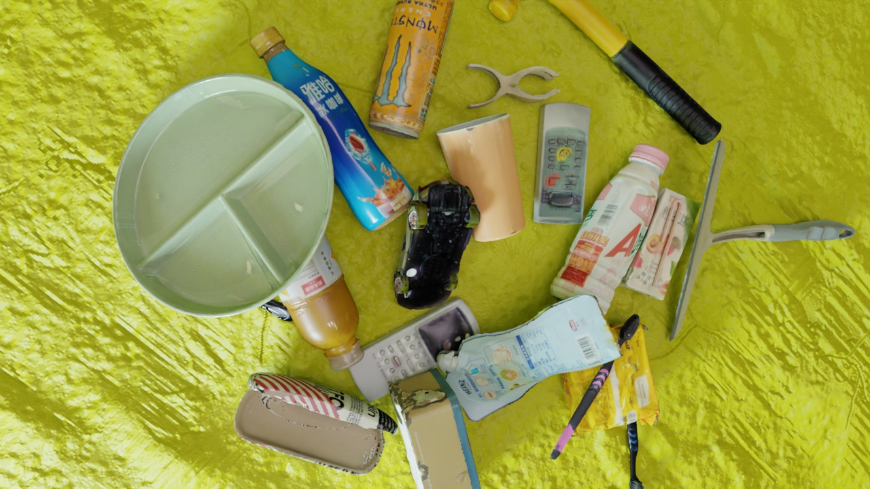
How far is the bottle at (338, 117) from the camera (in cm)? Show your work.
Opposite edges: (262, 30), (395, 219)
True span ≈ 23.0 cm
Span in the image = √((395 − 262)² + (219 − 30)²) = 231 px
Focal length ≈ 620 px
Depth = focal length × true span / span in the image = 620 × 23.0 / 231 = 61.7 cm
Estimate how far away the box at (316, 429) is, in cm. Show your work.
Opposite edges: (240, 399), (384, 447)
True span ≈ 15.7 cm
Span in the image = √((384 − 240)² + (447 − 399)²) = 152 px
Depth = focal length × true span / span in the image = 620 × 15.7 / 152 = 64.0 cm
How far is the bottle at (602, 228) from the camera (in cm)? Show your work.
Opposite edges: (645, 144), (568, 298)
True span ≈ 19.3 cm
Span in the image = √((645 − 568)² + (298 − 144)²) = 172 px
Depth = focal length × true span / span in the image = 620 × 19.3 / 172 = 69.6 cm
